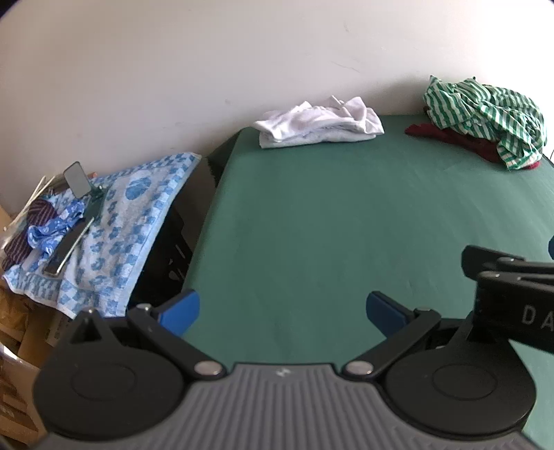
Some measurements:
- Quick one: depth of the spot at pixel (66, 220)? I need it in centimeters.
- 46.8cm
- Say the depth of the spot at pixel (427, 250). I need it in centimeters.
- 28.0cm
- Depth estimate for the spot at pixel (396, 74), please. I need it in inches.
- 19.2in
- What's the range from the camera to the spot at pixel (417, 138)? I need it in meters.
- 0.464m
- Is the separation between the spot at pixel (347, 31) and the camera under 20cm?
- Nope
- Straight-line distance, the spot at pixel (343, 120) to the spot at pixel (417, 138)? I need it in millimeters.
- 167mm
